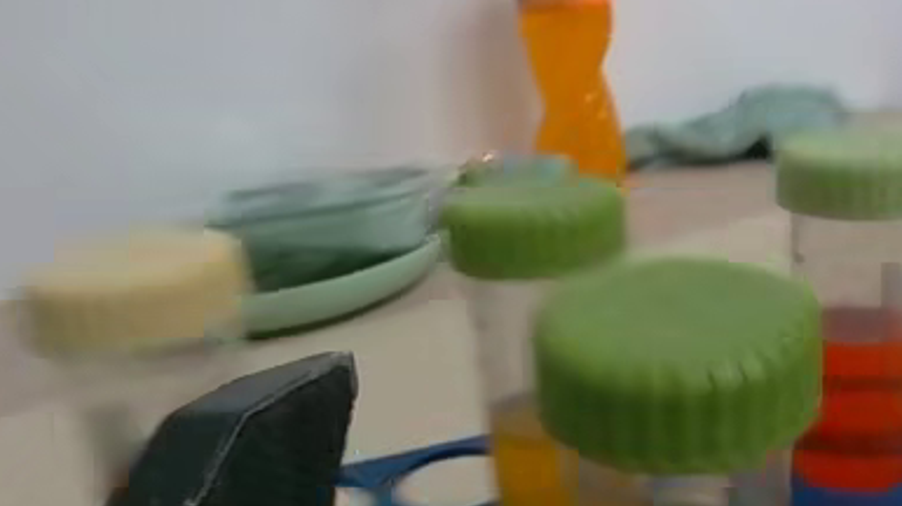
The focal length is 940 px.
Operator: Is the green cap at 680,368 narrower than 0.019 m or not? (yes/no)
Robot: no
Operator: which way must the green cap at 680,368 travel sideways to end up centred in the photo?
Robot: left
